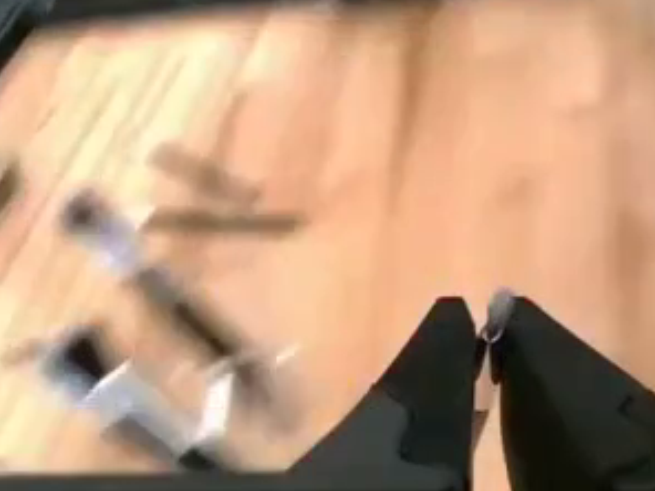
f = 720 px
From the lens, pixel (171, 288) is about 17.8 in away.
Pixel (521, 142) appears at a camera distance of 17.5 in.
The picture puts pixel (65, 264) at a depth of 19.4 in.
Pixel (335, 189) has a depth from the camera of 18.3 in.
The distance from the camera to pixel (206, 308) comes out to 17.1 in.
Going straight from pixel (479, 80) to pixel (335, 189) covers 5.2 in.
The z-distance from the camera to pixel (266, 224) is 18.2 in.
